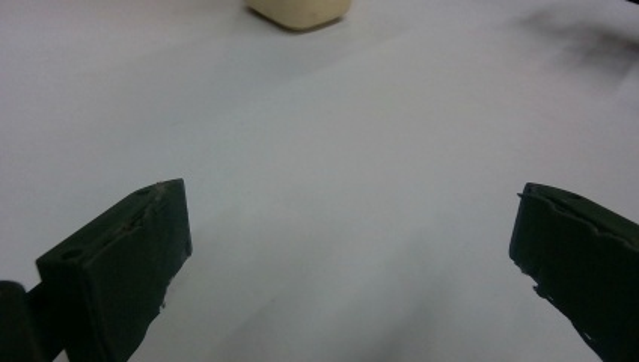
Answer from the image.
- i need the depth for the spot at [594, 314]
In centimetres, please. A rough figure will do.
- I'd estimate 7 centimetres.
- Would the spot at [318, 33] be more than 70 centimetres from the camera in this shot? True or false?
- False
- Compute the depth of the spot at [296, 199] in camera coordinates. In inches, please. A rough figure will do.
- It's roughly 6 inches from the lens.
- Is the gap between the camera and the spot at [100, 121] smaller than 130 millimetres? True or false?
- False
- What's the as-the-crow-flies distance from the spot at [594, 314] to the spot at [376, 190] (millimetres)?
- My estimate is 110 millimetres.
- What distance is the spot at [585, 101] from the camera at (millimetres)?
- Somewhere near 259 millimetres.
